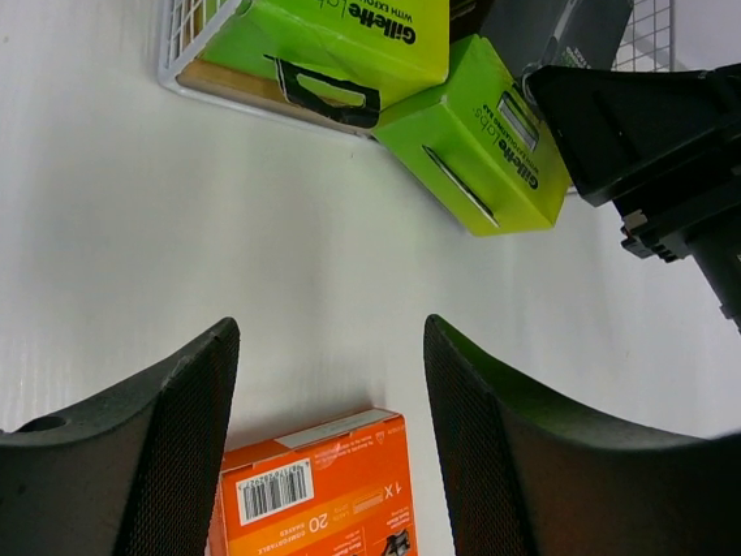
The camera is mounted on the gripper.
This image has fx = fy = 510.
whats the distance to the orange pack from the gripper fingers Answer: About 11 cm.
